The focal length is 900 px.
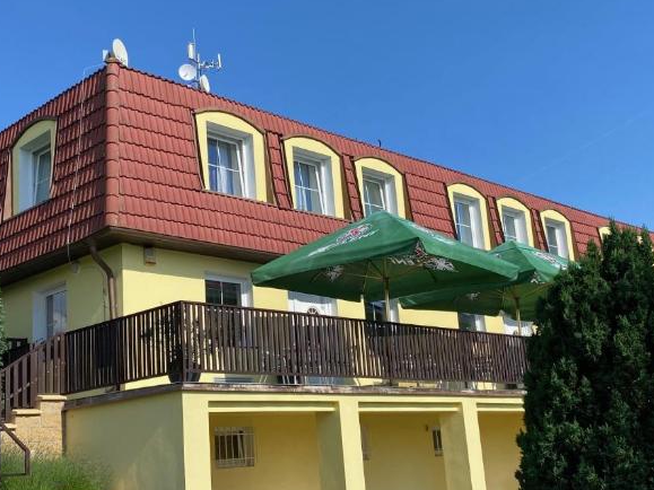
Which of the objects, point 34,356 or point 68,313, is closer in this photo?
point 34,356

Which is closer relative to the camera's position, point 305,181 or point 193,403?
point 193,403

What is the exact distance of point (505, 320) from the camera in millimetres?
21039

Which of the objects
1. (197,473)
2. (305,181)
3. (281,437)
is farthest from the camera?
(305,181)

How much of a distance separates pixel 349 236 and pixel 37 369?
4.74 meters

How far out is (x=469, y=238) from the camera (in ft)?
67.8

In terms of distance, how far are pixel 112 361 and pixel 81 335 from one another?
0.92 metres

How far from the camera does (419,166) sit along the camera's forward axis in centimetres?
1964

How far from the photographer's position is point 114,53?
599 inches

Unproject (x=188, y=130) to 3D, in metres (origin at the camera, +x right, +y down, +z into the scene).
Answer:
(-2.33, -1.92, 15.03)

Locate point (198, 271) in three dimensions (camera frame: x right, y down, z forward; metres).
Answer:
(-2.09, 0.43, 14.52)

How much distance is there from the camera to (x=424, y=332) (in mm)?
13967

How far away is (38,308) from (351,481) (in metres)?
6.90

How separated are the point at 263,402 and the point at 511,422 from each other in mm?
7990

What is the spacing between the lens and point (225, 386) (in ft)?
35.5

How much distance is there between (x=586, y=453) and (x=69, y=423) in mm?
7969

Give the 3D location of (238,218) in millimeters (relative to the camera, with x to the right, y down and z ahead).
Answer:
(-1476, -444, 14998)

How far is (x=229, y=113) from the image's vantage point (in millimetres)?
15681

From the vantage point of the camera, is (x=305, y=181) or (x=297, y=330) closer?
(x=297, y=330)

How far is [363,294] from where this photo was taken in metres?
14.5

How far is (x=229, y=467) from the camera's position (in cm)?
1326

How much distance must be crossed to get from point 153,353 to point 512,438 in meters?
9.46

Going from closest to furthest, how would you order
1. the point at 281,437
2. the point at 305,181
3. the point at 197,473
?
the point at 197,473
the point at 281,437
the point at 305,181
